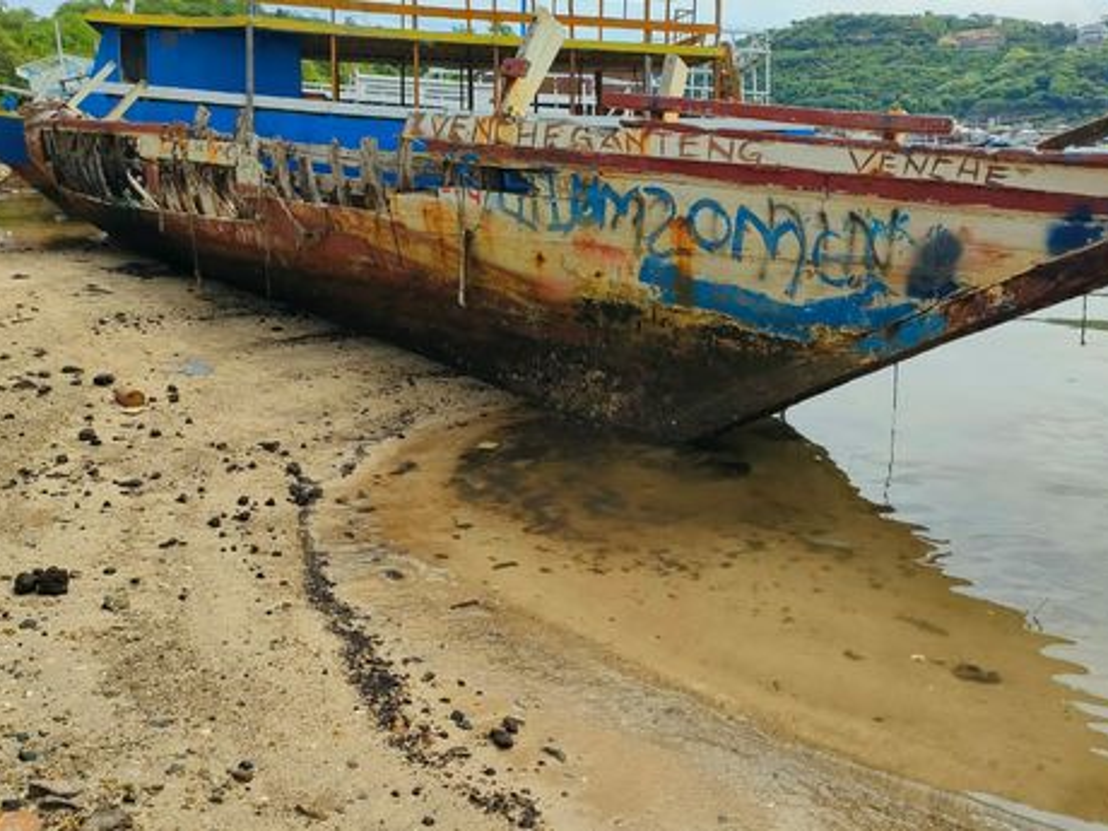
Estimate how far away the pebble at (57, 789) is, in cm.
334.8
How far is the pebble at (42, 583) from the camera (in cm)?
471.1
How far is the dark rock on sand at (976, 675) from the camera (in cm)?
508.6
